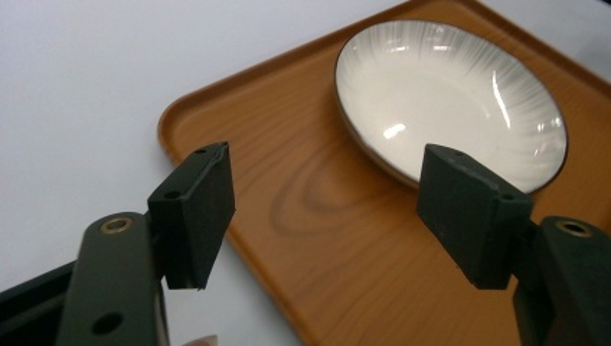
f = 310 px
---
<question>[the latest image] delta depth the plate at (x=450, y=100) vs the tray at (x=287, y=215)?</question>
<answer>2.9 inches</answer>
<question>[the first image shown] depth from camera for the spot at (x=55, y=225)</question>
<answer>7.0 inches</answer>
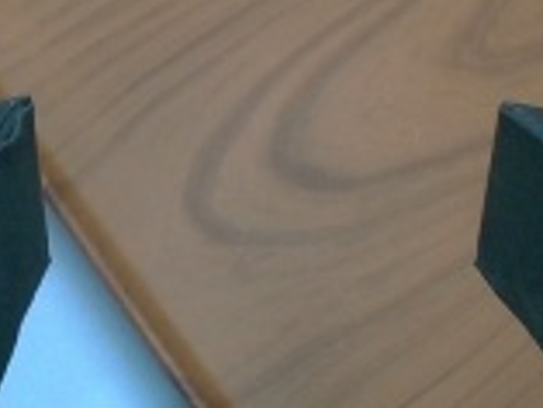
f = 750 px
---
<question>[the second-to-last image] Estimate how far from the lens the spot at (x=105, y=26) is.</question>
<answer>10.7 inches</answer>
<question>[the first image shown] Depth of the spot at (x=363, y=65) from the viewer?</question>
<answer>10.4 inches</answer>
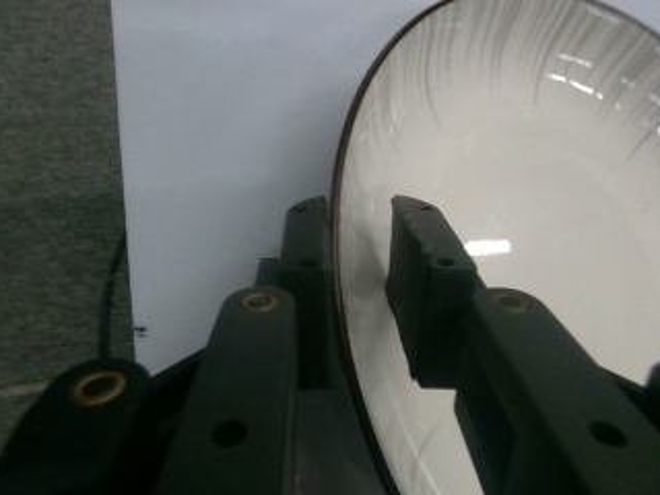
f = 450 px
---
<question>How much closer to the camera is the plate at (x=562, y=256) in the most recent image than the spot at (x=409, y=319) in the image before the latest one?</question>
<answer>1.7 inches</answer>
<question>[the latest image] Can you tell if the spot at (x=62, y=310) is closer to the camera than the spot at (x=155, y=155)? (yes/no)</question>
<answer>no</answer>
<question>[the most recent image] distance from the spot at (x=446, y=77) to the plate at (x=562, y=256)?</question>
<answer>2.6 inches</answer>
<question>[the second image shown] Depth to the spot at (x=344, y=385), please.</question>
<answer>6.9 inches</answer>
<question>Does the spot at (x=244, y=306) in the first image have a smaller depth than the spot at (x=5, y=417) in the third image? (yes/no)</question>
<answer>yes</answer>
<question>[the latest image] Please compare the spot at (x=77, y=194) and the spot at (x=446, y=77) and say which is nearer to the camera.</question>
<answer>the spot at (x=446, y=77)</answer>
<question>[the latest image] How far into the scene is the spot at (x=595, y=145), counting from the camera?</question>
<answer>6.2 inches</answer>
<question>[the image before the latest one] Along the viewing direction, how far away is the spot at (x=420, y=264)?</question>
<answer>7.5 inches</answer>
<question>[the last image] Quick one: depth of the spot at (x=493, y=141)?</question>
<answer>5.6 inches</answer>
